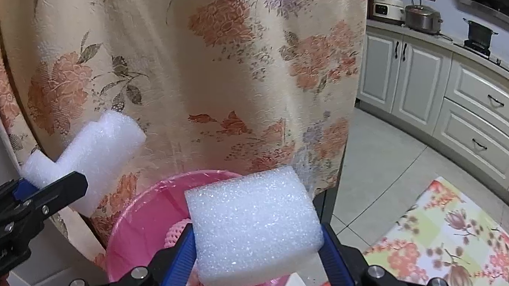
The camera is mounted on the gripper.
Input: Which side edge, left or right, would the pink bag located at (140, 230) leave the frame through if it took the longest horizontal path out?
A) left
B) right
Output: B
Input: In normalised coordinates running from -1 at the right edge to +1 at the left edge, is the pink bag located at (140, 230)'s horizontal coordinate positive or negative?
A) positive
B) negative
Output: A
